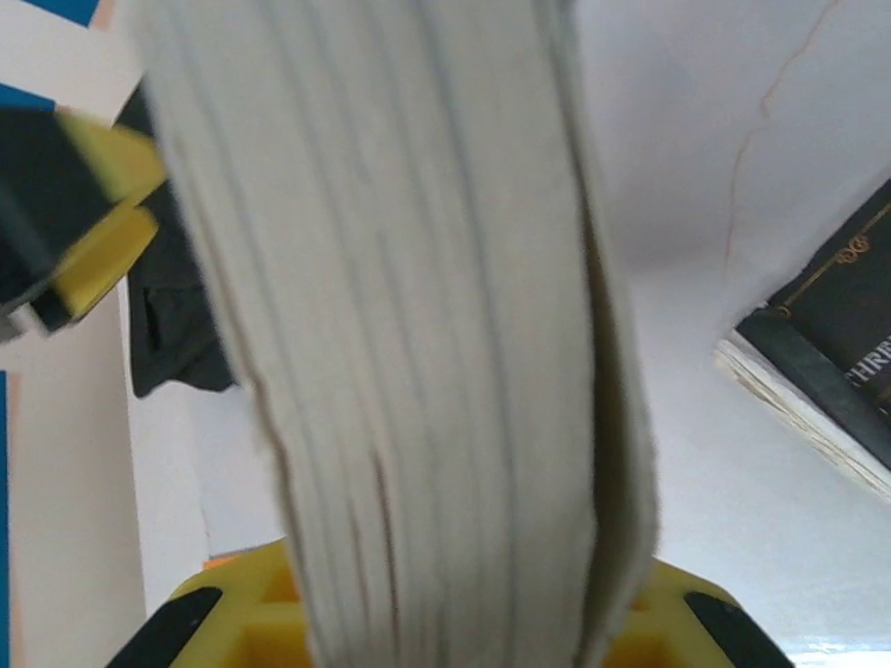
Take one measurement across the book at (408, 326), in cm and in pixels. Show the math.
Physical span ≈ 3.7 cm
Opposite edges: (232, 360), (622, 286)
Span in the image = √((622 - 232)² + (360 - 286)²) = 397 px
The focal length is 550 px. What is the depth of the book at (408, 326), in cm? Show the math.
Depth = focal length × physical span / span in the image = 550 × 3.7 / 397 = 5.1 cm
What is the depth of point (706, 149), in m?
0.279
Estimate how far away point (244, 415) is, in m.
0.569
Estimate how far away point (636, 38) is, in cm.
30.8
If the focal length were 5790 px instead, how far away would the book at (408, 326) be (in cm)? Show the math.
Depth = focal length × physical span / span in the image = 5790 × 3.7 / 397 = 54.0 cm
